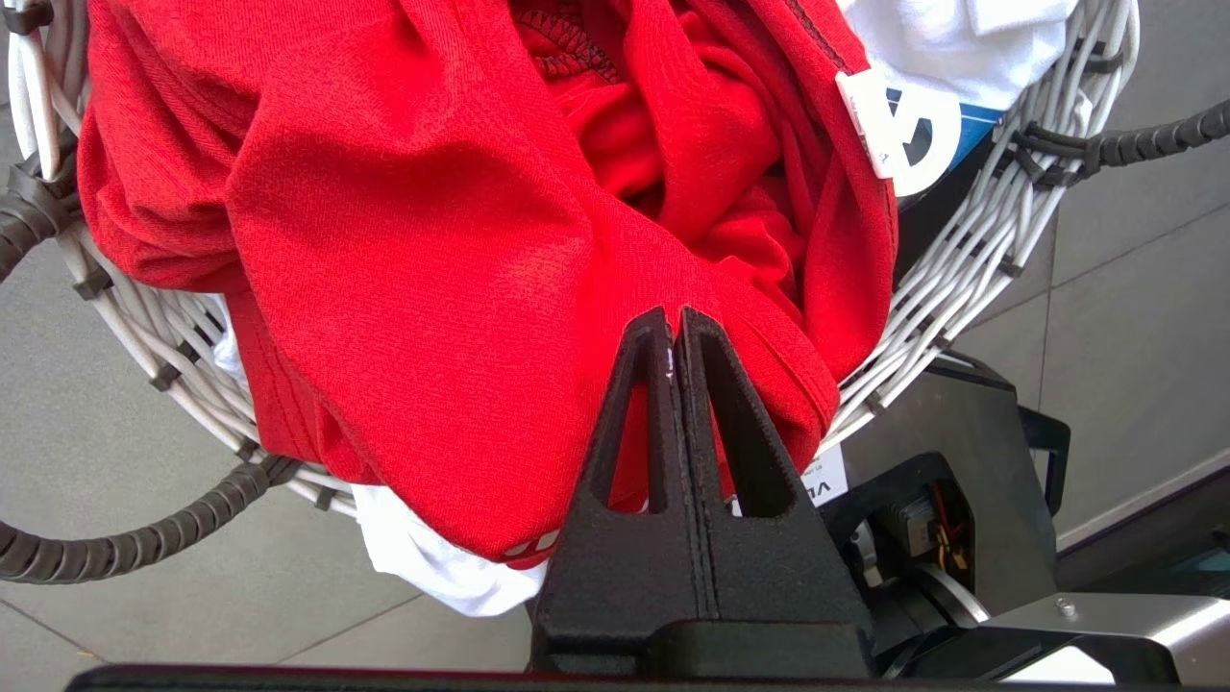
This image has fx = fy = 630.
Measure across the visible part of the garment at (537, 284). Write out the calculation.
Real span ≈ 20.4 cm
Edge pixels: (147, 284), (893, 284)
Span in the image = 893 − 147 = 746 px
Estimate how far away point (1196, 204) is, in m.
0.795
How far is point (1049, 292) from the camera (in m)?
0.803
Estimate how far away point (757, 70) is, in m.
0.157
